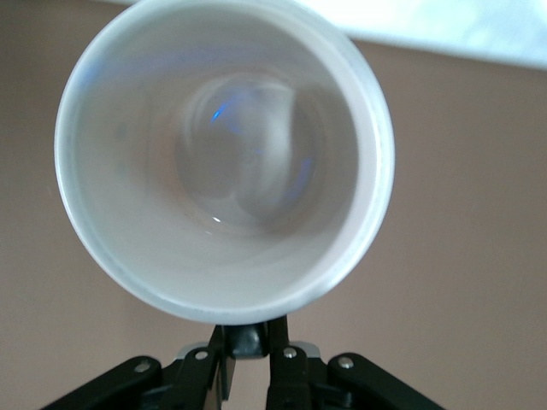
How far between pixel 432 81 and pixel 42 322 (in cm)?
30.4

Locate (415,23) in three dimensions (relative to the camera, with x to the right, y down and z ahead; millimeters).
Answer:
(94, -122, 219)

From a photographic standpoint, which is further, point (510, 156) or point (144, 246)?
point (510, 156)

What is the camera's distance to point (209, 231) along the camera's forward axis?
0.160 m

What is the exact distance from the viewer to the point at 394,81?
0.223m

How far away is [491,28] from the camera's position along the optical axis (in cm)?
22.7

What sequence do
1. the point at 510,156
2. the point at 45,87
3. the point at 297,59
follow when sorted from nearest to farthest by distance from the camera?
the point at 297,59, the point at 45,87, the point at 510,156

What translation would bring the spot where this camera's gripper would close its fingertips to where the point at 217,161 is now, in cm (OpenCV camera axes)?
(-1.9, -8.2, 0.5)

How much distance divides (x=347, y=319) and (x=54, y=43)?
259 mm

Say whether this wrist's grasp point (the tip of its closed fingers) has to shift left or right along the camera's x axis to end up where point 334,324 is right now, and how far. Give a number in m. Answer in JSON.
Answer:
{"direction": "right", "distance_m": 0.054}

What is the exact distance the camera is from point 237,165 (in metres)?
0.171

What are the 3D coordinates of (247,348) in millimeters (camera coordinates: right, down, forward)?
(-10, 53, 123)

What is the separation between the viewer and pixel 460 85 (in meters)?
0.230

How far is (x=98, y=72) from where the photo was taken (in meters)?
0.091

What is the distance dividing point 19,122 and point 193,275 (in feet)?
0.544

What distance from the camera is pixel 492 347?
0.864ft

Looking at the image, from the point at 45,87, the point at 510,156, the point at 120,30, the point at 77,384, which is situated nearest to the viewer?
the point at 120,30

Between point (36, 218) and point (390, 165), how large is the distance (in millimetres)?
208

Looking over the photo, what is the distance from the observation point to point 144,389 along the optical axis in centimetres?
10.4

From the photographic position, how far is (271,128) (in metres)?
0.169

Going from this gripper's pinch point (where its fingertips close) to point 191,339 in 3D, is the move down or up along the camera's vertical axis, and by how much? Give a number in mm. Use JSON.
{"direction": "down", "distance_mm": 32}

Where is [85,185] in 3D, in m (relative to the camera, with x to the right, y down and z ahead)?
(-0.051, -0.006, 0.089)

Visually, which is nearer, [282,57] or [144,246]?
[144,246]

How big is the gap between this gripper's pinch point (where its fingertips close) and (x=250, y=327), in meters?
0.043

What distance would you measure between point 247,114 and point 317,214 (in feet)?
0.203

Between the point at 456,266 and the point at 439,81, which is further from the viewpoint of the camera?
the point at 456,266

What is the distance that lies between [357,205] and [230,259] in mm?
54
